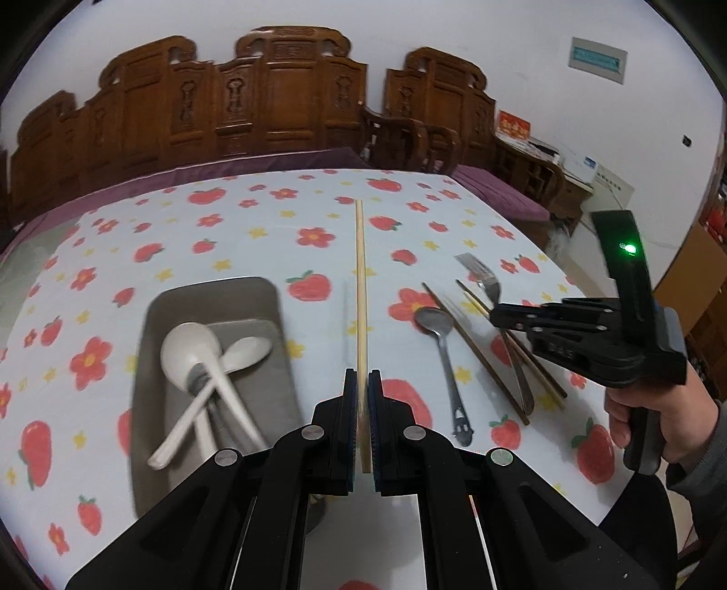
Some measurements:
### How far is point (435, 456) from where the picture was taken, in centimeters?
6.5

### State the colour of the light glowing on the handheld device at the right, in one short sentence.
The light is green.

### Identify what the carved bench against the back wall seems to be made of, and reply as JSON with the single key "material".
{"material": "wood"}

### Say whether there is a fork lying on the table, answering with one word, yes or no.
Yes

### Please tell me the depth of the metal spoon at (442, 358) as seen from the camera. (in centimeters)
26.8

